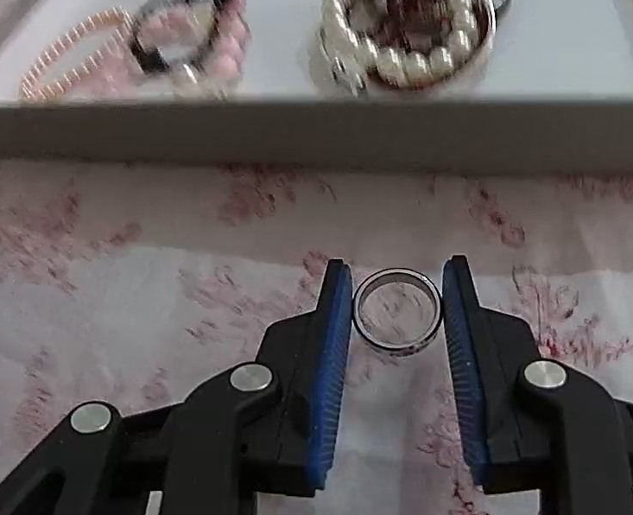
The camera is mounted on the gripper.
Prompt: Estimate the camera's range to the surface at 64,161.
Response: About 20.7 centimetres from the camera.

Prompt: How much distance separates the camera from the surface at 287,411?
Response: 8.2 centimetres from the camera.

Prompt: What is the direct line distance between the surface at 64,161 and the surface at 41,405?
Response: Straight line: 10.5 centimetres.

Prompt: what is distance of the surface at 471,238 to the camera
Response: About 14.8 centimetres.

